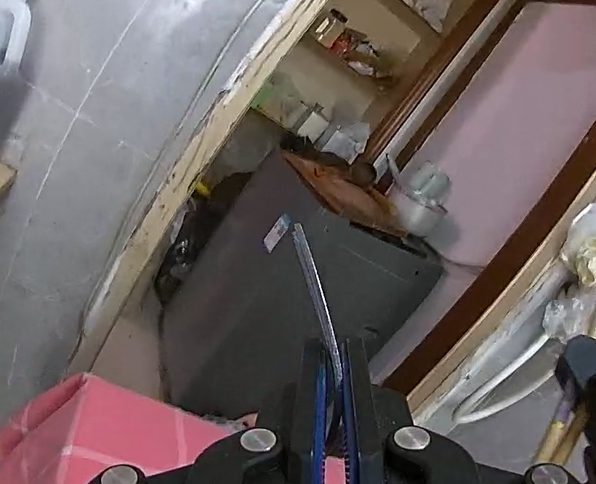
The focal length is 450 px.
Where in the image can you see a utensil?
(313, 283)

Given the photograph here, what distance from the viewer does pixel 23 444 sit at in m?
0.376

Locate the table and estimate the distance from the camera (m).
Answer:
(99, 435), 0.332 m

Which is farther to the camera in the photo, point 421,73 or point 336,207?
point 421,73

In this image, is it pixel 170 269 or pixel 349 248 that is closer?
pixel 349 248

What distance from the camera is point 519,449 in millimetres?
816

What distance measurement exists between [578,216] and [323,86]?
1.406m

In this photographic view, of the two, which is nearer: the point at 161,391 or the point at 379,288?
the point at 379,288

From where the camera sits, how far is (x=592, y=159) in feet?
2.743

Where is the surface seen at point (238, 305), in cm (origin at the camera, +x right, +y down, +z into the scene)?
(-16.6, 17.5, 122.0)

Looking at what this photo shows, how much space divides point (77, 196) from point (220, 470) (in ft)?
2.014

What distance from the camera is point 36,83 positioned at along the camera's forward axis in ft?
1.664

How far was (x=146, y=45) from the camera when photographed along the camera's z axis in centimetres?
52.4

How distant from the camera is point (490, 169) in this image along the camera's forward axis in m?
1.376

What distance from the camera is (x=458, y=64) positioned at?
179.2 cm

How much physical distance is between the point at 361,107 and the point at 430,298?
107.3 centimetres

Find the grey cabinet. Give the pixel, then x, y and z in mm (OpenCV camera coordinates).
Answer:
(266, 304), at (-86, 169, 1197)

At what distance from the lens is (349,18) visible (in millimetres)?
1830

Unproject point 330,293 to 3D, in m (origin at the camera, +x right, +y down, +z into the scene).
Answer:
(0.087, 0.142, 1.213)

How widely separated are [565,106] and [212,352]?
4.314 ft
